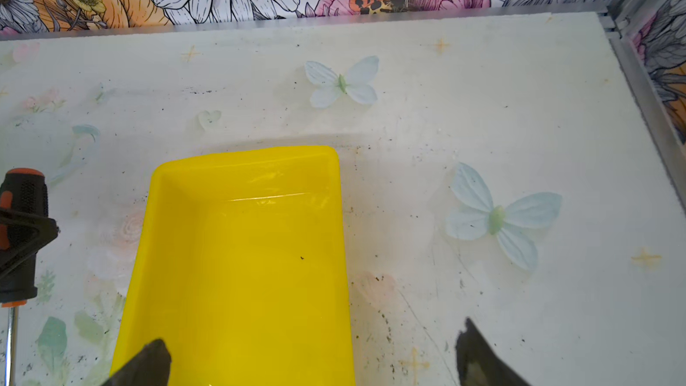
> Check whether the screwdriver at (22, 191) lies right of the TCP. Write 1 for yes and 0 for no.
0
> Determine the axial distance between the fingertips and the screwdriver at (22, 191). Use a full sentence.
The along-axis distance from the fingertips to the screwdriver at (22, 191) works out to 14.3 cm.
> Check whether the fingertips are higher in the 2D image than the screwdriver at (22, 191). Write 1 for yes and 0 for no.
0.
